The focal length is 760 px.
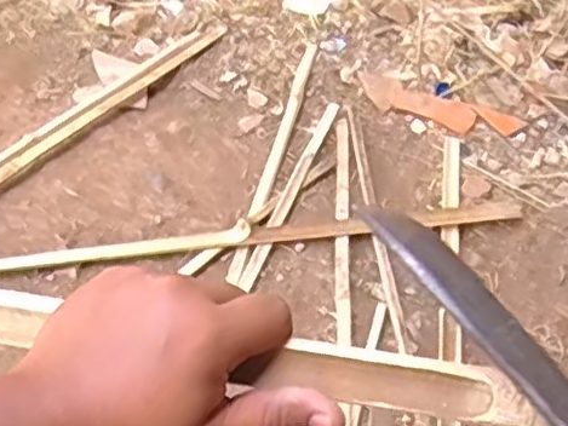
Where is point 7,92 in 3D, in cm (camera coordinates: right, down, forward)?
(-51.9, -22.6, 143.7)

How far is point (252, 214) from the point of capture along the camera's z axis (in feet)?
3.828

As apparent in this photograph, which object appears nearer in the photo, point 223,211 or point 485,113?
point 223,211

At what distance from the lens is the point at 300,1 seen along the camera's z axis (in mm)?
1655

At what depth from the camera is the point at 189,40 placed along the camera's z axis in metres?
1.550

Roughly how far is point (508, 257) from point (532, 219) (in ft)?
0.303

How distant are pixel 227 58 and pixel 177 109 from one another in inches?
7.26

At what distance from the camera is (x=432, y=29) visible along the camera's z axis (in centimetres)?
152.7

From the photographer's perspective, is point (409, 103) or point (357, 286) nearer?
point (357, 286)

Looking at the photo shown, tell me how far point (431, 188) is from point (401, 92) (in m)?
0.269

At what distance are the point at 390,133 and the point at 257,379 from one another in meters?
1.046

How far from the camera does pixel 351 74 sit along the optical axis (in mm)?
1489

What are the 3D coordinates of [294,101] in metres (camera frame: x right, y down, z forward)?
(0.020, -0.209, 1.422)

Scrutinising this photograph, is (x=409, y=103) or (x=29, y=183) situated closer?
(x=29, y=183)

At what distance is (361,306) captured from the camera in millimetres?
1029

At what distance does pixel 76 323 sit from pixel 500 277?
87.8 centimetres

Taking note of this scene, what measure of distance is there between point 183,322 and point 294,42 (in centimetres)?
129.6

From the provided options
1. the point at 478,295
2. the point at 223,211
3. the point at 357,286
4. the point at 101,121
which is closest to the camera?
the point at 478,295

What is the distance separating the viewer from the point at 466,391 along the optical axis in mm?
333

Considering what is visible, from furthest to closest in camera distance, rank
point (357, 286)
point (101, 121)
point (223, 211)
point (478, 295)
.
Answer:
point (101, 121) > point (223, 211) > point (357, 286) > point (478, 295)

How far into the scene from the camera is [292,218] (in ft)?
3.812

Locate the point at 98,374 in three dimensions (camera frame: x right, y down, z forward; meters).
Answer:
(-0.078, 0.068, 0.323)

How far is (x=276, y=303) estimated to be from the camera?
35.0cm
